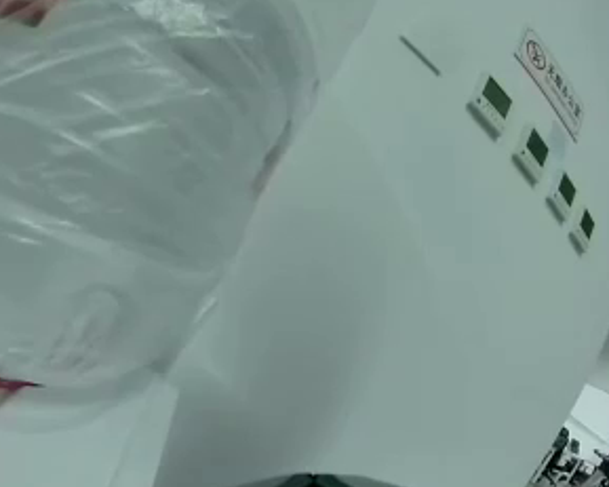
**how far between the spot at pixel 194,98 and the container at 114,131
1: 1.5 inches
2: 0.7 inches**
1

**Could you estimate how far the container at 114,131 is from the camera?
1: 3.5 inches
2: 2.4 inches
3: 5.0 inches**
3

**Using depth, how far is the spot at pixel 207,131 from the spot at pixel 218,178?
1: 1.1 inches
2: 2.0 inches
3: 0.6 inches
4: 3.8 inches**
1

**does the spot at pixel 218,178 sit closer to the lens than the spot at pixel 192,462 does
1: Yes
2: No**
1

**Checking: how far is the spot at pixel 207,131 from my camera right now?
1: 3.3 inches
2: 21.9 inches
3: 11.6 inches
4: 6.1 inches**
4

